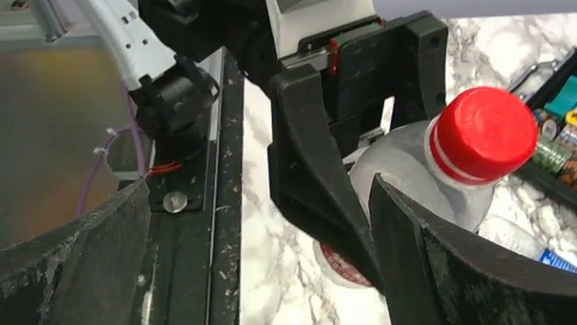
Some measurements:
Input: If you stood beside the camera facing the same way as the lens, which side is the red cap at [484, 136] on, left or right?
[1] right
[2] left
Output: 1
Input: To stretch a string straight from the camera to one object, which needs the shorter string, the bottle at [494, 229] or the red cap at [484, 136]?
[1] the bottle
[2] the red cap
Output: 2
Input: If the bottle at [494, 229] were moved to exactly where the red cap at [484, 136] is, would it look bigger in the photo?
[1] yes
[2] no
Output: 1
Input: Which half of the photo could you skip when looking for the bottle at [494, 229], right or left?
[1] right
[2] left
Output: 2
